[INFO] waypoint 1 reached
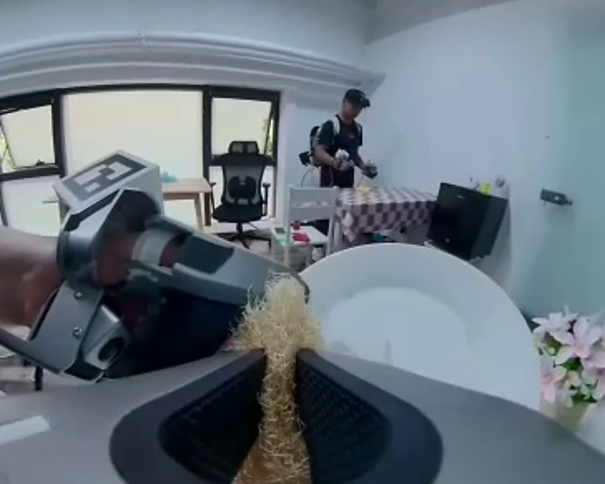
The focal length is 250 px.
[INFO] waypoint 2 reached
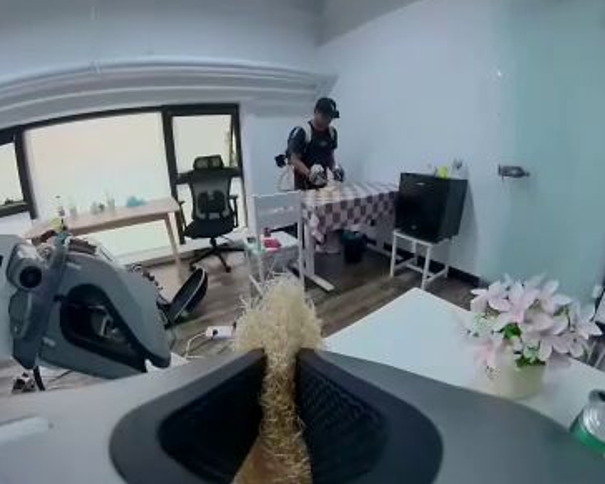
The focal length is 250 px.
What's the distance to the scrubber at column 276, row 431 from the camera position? approx. 0.10 meters
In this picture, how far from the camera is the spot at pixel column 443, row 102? approx. 1.81 meters
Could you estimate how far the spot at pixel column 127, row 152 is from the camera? approx. 2.38 meters
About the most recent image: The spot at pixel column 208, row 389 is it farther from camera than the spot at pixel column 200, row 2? no
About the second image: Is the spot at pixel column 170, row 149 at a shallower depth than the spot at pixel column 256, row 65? no
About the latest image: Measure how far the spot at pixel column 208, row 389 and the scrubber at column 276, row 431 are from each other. approx. 0.05 meters
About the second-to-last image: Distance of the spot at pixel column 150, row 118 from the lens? approx. 2.35 meters
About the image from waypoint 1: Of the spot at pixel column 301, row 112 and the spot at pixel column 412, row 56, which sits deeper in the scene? the spot at pixel column 301, row 112
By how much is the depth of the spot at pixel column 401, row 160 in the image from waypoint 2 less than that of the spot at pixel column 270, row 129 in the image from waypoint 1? 0.71 meters
